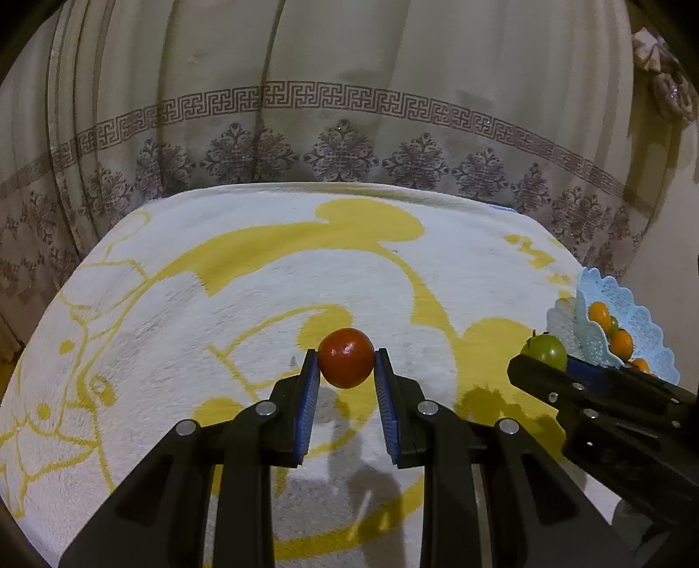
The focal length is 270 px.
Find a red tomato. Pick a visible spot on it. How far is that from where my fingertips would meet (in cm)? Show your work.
Where the fingertips would meet: at (346, 357), depth ≈ 13.1 cm
Red tomato: at (346, 357), depth ≈ 11.2 cm
Ahead = object depth - fingertip depth = 11.2 - 13.1 = -1.9 cm
Right of the fingertips ≈ 0.0 cm
Down from the fingertips ≈ -0.5 cm
Straight-line distance = √(ahead² + right² + down²) = √((-1.9)² + 0.0² + (-0.5)²) = 2.0 cm
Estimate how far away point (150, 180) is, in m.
0.408
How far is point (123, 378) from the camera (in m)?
0.148
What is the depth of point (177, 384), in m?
0.158
